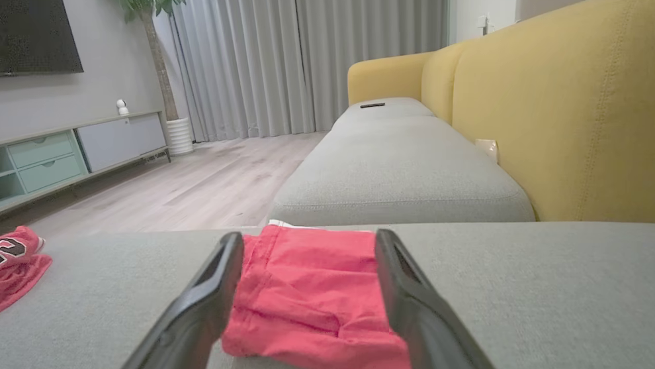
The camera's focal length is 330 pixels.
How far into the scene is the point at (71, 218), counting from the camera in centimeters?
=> About 183 cm
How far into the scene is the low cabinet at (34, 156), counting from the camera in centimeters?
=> About 185 cm
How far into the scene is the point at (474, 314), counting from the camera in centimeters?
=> About 27 cm
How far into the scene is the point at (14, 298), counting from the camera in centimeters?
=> About 36 cm
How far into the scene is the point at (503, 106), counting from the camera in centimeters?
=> About 91 cm
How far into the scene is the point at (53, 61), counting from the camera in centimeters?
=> About 233 cm
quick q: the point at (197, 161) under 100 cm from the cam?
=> No
